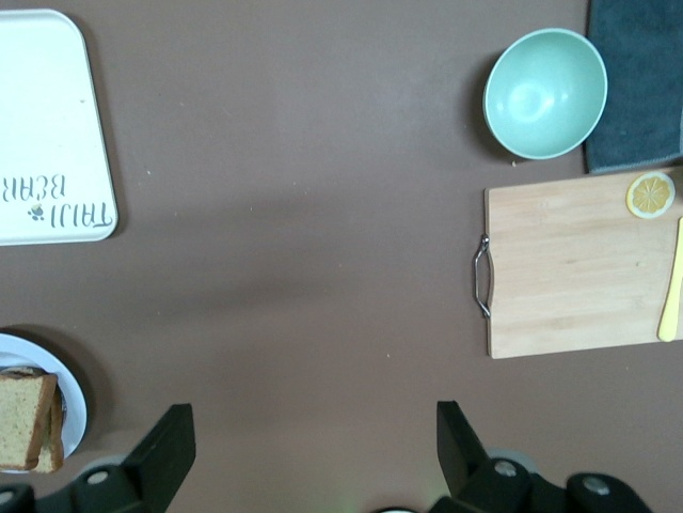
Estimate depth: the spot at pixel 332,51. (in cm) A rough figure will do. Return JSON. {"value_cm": 48}
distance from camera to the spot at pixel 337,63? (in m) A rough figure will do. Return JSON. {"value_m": 0.48}
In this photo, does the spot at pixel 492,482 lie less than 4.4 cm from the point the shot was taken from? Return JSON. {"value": false}
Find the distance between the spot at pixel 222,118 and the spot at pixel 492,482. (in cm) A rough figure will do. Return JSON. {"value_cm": 49}
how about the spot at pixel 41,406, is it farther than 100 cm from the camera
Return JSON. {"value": false}
